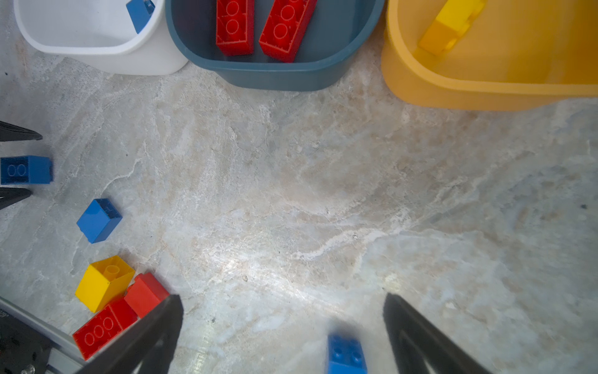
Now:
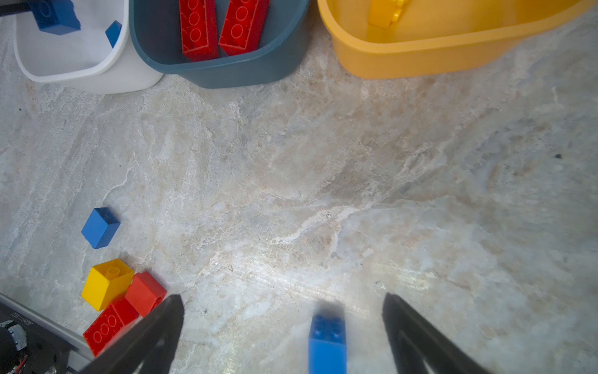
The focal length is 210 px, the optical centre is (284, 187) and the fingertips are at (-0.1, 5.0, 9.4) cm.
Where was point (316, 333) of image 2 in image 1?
[336, 356]
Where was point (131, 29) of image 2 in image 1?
[166, 12]
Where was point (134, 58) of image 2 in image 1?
[163, 42]
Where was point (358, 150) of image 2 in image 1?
[393, 174]
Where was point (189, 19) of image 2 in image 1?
[226, 8]
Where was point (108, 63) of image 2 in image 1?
[134, 45]
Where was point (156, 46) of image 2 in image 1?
[191, 33]
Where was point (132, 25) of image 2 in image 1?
[169, 8]
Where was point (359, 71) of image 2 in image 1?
[404, 94]
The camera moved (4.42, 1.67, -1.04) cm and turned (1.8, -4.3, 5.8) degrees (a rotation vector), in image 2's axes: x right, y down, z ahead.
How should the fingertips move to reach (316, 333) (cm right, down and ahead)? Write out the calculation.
Same point in image 1: (336, 356)
Lens distortion: small
With the camera's turn undone = (336, 356) rotated by (-1.8, 4.3, -5.8) degrees = (373, 364)
Shift in x = 373 - 316 = 57 px
Pixels from centre = 373 - 284 = 89 px
Depth = (focal length · move right - pixels from centre · move ahead) / shift = (210 · 4.42 - 89 · (-1.04)) / 57 = (928.2 - (-92.56)) / 57 = 1020.76 / 57 = 17.9 cm
Right of the camera ≈ 2.8 cm
Down from the camera ≈ 11.8 cm
Offset = (right, down, depth) - fingertips = (2.8, 11.8, 17.9) - (-0.1, 5.0, 9.4) = (2.9, 6.8, 8.5) cm
Between the fingers? no
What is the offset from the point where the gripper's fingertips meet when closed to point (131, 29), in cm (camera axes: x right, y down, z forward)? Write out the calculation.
Same point in image 1: (166, 12)
Lens distortion: small
With the camera's turn undone = (166, 12) rotated by (-1.8, 4.3, -5.8) degrees = (173, 41)
Shift in x = 173 - 131 = 42 px
Pixels from centre = 173 - 284 = -111 px
Depth = (focal length · move right - pixels from centre · move ahead) / shift = (210 · 4.42 - (-111) · (-1.04)) / 42 = (928.2 - 115.44) / 42 = 812.76 / 42 = 19.4 cm
Right of the camera ≈ -14.1 cm
Down from the camera ≈ -13.7 cm
Offset = (right, down, depth) - fingertips = (-14.1, -13.7, 19.4) - (-0.1, 5.0, 9.4) = (-14.0, -18.7, 10.0) cm
Between the fingers? no
